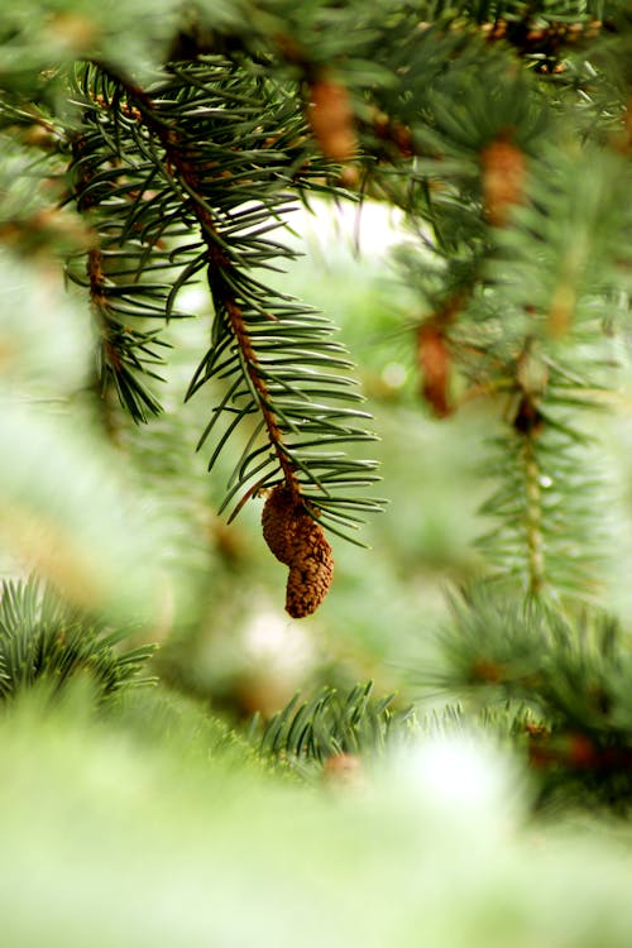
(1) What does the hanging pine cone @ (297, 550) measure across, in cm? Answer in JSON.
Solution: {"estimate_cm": 1.6}
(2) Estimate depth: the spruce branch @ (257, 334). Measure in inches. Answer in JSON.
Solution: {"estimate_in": 18.1}
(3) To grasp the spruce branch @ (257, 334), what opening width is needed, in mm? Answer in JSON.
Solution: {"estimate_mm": 62}
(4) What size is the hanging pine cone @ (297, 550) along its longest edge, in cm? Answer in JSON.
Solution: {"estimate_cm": 4.0}
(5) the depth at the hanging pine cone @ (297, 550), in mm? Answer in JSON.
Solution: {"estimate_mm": 451}
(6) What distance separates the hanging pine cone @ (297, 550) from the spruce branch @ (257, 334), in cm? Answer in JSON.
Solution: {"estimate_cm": 6.8}
